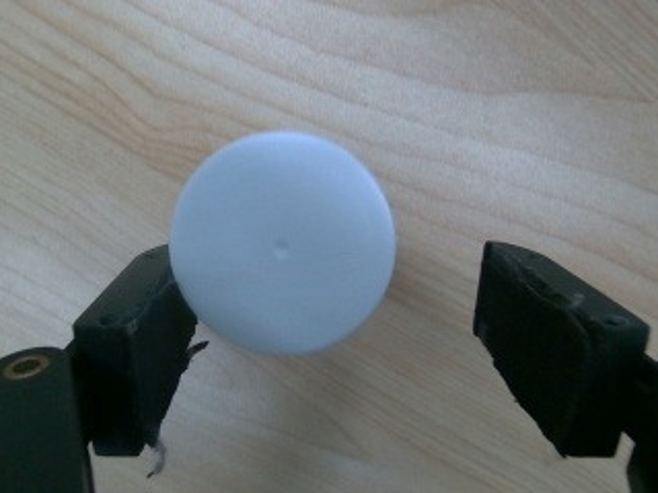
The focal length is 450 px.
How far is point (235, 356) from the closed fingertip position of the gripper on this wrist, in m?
0.047

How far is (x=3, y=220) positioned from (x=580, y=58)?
0.172 metres

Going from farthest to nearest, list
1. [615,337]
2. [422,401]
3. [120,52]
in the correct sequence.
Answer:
[422,401]
[120,52]
[615,337]

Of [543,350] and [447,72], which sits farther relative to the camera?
[447,72]

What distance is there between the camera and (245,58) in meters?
0.123

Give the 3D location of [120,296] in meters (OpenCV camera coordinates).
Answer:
(-0.035, 0.008, 0.073)

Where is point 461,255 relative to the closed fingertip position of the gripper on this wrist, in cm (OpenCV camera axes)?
(3.8, -0.4, 2.2)

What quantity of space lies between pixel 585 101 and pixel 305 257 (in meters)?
0.101

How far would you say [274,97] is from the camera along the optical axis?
12.5 centimetres

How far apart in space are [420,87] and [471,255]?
5.1 centimetres

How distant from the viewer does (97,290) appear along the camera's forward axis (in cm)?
13.0

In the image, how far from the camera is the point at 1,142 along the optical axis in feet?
0.400

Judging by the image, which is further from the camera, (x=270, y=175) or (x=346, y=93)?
(x=346, y=93)

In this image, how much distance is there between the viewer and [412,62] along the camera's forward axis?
12.5 centimetres

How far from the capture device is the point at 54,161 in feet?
0.406

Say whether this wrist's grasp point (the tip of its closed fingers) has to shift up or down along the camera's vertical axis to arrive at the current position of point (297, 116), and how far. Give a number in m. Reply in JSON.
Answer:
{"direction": "up", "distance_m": 0.043}

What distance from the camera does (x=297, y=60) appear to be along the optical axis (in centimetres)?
12.4

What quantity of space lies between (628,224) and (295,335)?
0.365 feet

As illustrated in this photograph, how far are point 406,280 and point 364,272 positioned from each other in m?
0.058

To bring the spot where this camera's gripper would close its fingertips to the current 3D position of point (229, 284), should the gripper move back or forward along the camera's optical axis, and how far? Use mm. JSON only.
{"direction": "back", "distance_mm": 34}

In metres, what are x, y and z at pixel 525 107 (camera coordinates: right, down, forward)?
(0.055, -0.039, 0.129)

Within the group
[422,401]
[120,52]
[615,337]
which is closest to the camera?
[615,337]

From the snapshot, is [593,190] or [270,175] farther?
[593,190]

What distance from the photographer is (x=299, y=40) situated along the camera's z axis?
0.123 m

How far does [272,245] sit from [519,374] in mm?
53

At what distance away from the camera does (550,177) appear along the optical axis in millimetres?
133

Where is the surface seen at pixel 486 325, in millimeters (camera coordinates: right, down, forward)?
(34, 17, 99)
